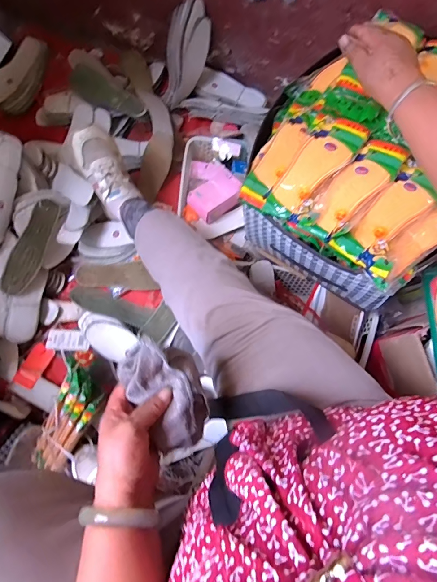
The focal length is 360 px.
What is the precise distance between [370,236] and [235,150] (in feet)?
1.510

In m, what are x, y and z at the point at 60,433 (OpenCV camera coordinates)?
(-0.299, 0.270, 0.673)

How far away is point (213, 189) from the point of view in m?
0.763

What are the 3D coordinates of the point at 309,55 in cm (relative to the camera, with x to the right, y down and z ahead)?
(22.1, -57.1, 86.4)

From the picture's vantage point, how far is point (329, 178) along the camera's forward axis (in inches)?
20.68

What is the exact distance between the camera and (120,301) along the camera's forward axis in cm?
81.8

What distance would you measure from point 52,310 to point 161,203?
1.196 feet

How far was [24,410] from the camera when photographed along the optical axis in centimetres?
74.8

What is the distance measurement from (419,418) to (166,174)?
31.18 inches

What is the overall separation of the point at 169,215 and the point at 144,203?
0.083m

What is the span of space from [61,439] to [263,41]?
0.999 m

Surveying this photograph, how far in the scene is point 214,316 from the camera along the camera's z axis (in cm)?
49.7

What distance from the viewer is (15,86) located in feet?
3.113

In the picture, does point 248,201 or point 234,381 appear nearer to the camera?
point 234,381

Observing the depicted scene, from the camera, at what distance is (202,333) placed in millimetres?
513

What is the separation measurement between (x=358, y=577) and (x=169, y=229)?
1.762ft

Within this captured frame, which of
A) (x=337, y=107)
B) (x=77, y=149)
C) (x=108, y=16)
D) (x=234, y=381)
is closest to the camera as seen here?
(x=234, y=381)

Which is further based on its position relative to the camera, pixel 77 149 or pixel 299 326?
pixel 77 149

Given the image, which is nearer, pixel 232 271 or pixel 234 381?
pixel 234 381

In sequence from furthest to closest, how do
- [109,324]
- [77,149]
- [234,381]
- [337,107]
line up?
[109,324], [77,149], [337,107], [234,381]

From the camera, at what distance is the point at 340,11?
753 mm

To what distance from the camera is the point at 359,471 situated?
21.6 cm

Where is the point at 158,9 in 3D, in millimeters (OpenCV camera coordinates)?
(-149, -695, 878)
